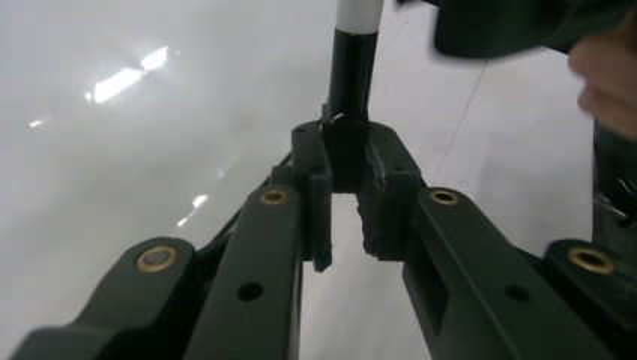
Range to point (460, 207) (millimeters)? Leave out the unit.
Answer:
76
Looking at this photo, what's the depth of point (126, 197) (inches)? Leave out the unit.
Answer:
7.5
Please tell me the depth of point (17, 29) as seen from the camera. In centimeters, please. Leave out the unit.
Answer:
26.2
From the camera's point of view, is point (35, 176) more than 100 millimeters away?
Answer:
yes
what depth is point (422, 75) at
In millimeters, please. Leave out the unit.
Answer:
303
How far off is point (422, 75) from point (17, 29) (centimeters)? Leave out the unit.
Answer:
34.4
